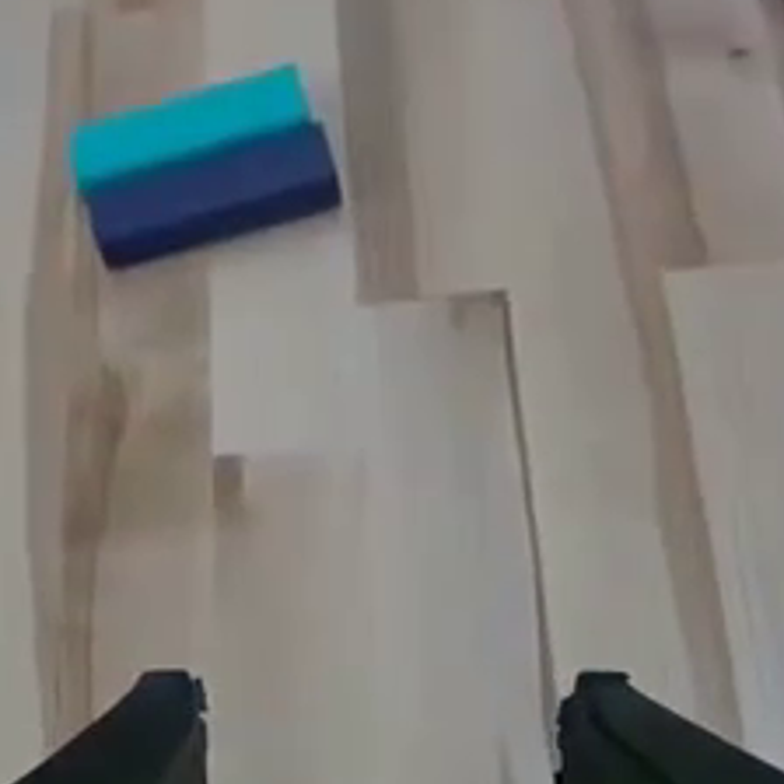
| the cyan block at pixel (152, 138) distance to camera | 35 centimetres. |
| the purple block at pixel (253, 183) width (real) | 3 centimetres. |
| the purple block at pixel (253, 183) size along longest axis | 7 centimetres. |
